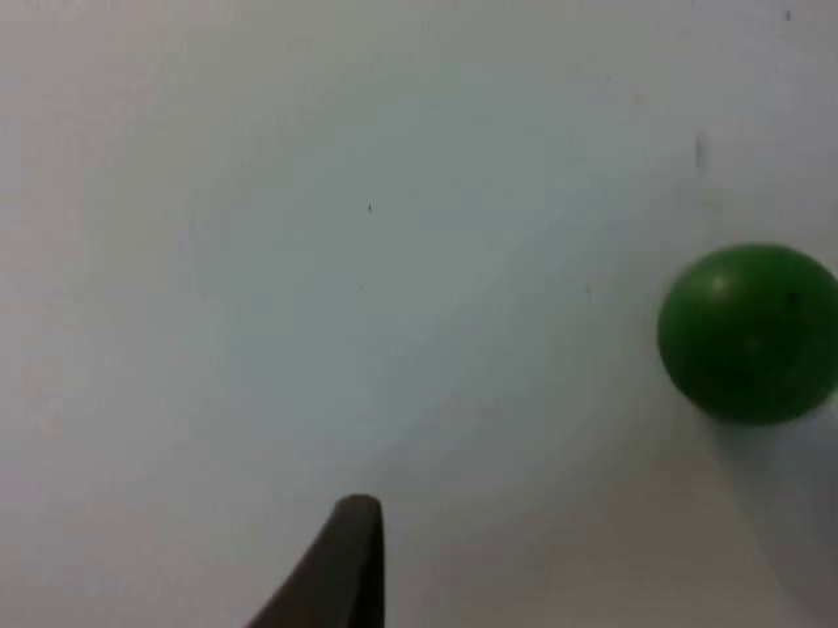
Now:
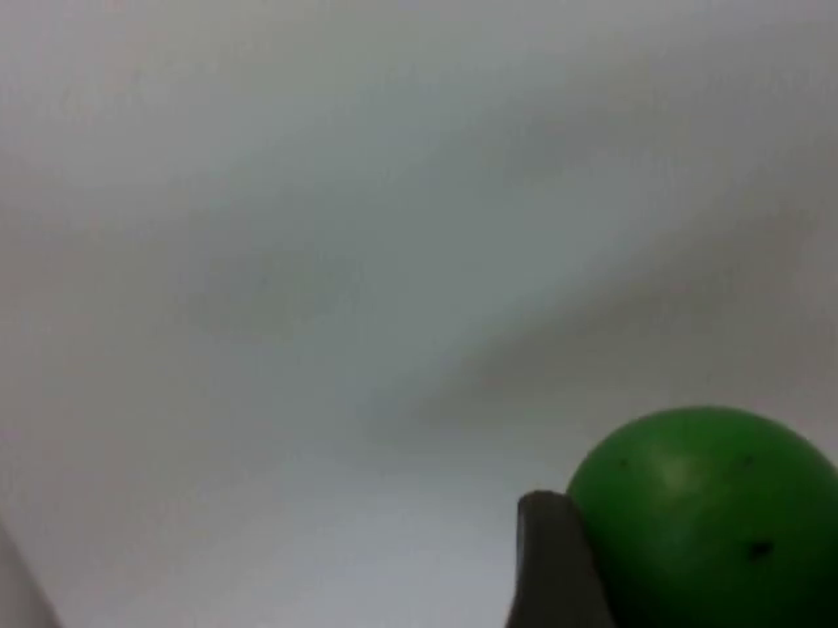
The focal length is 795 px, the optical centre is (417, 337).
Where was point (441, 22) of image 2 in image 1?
[256, 381]
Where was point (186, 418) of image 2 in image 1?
out of view
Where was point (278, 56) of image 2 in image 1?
[73, 430]
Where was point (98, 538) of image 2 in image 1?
out of view
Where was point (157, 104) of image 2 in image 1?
out of view
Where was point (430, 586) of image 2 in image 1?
out of view
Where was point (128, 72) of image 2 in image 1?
out of view
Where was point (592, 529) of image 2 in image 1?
on the gripper
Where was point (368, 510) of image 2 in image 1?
out of view
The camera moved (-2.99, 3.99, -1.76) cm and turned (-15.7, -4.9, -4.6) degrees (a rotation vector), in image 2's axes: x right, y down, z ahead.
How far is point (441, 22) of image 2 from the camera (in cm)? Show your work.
Match in image 1: (256, 381)
Lens distortion: small
With the camera's turn undone = (256, 381) rotated by (15.7, 4.9, 4.6) degrees = (329, 151)
Disparity in y = 151 − 22 = 129 px
Pixels from centre = 151 − 337 = -186 px
Depth = (focal length × move down − pixels from centre × move ahead) / disparity = (795 × 3.99 − (-186) × (-1.76)) / 129 = (3172.05 − 327.36) / 129 = 2844.69 / 129 = 22.1 cm
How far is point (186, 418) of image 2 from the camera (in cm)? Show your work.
Match in image 1: out of view, so can't triangulate
Depth by eye ≈ 22.4 cm
